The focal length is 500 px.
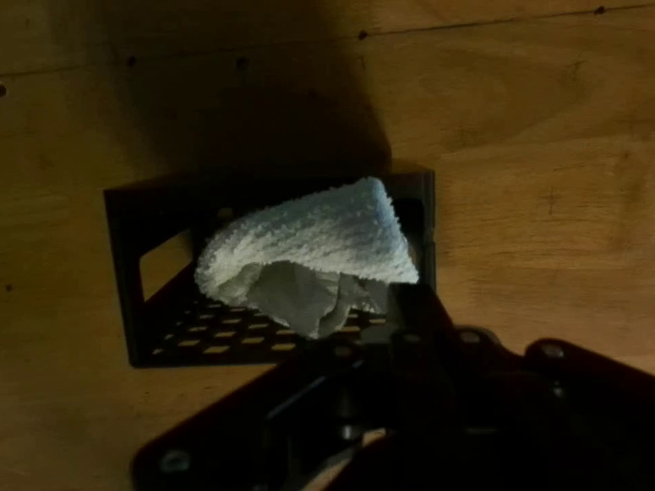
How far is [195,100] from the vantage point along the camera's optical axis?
0.319m

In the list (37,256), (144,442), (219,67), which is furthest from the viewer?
(144,442)

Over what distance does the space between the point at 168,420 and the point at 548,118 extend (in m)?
0.338

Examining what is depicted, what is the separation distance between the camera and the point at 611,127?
320mm

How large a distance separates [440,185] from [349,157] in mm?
62

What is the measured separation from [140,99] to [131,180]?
0.173 ft

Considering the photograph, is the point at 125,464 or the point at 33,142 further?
the point at 125,464

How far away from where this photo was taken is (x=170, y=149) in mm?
326

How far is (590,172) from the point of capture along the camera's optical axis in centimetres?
32.6

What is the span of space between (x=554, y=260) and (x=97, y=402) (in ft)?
1.122

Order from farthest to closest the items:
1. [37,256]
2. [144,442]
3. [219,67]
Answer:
[144,442]
[37,256]
[219,67]

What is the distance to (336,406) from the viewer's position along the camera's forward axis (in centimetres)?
11.8

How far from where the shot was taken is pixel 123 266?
0.694 ft

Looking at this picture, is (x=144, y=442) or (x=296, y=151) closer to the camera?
(x=296, y=151)

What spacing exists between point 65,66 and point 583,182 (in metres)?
0.340

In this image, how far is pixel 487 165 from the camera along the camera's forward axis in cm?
32.6

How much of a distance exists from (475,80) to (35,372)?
36.8 centimetres

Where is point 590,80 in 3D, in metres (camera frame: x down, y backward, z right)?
(-0.102, -0.313, 0.163)

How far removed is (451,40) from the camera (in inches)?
12.17

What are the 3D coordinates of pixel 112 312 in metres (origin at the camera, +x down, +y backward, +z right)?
(0.048, -0.353, -0.152)

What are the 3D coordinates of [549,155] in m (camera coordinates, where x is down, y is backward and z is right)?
(-0.058, -0.324, 0.143)

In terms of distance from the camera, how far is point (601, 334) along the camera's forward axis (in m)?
0.351
